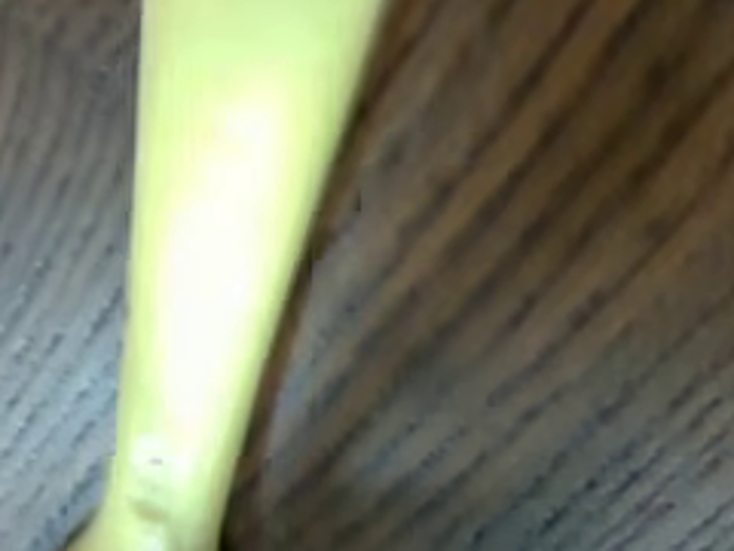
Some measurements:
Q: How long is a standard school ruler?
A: About 30 cm (12 inches)
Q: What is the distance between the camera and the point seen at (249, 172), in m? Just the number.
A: 0.083
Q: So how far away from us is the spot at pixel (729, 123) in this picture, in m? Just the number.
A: 0.073
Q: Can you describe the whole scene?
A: A shiny, pale yellow-green object runs from the top edge to the bottom edge on the left side, getting narrower as it goes down. Behind it is a dark brown and grey surface with diagonal wood grain. The rest of the surface is empty, and the image is blurry.
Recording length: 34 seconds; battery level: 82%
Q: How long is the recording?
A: 34 seconds
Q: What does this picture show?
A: A blurry close-up of a smooth, pale yellow-green object that narrows toward the bottom, lying on a dark wood-grain surface.
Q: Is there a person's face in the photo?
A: No, there isn't.
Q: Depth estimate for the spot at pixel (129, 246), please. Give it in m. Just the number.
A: 0.092
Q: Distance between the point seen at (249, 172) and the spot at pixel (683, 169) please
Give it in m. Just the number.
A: 0.035
